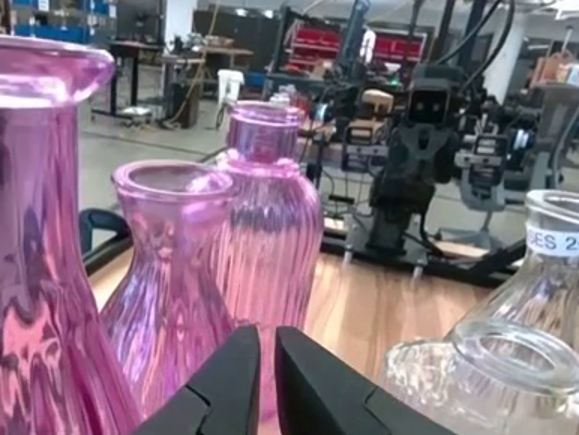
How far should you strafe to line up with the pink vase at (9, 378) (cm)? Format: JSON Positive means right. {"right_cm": -4.8}
